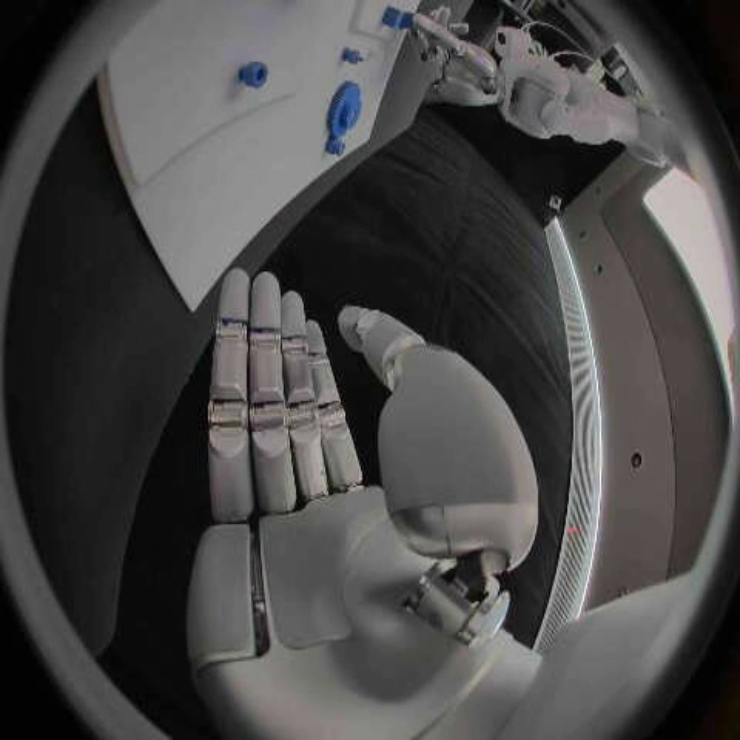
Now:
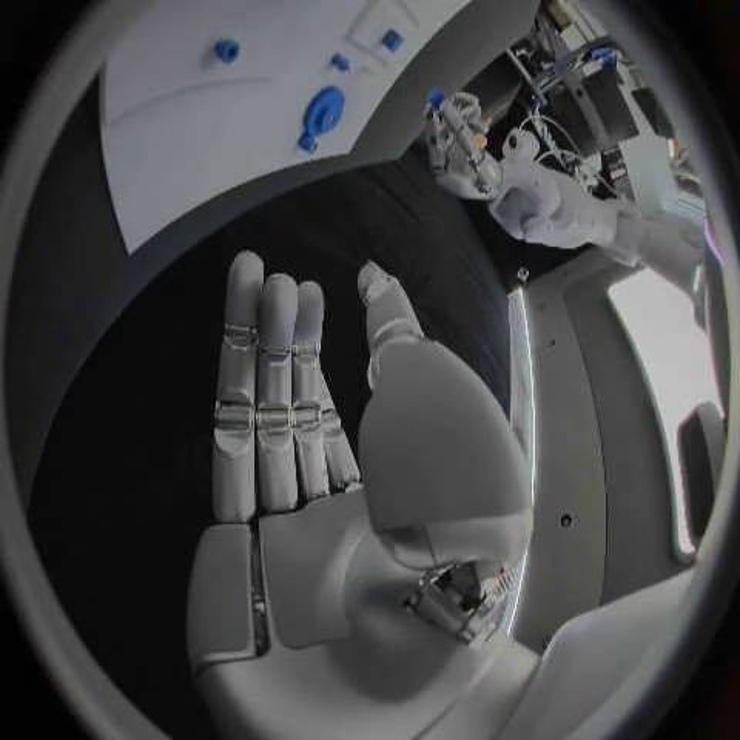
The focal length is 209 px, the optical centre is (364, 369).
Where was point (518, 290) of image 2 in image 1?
[554, 221]
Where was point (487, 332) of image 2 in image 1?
[532, 274]
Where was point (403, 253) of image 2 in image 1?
[434, 219]
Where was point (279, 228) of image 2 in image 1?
[311, 235]
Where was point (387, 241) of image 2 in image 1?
[416, 212]
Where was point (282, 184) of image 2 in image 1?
[318, 192]
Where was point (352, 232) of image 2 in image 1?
[380, 214]
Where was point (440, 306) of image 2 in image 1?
[481, 261]
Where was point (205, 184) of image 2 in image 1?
[252, 217]
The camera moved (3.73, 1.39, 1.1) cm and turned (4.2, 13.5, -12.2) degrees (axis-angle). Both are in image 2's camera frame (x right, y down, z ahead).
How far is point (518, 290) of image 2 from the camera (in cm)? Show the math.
Same point in image 1: (554, 221)
Lens distortion: too large to triangulate
Estimated depth: about 246.6 cm
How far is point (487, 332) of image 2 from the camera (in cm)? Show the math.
Same point in image 1: (532, 274)
Lens distortion: too large to triangulate
Estimated depth: about 178.7 cm
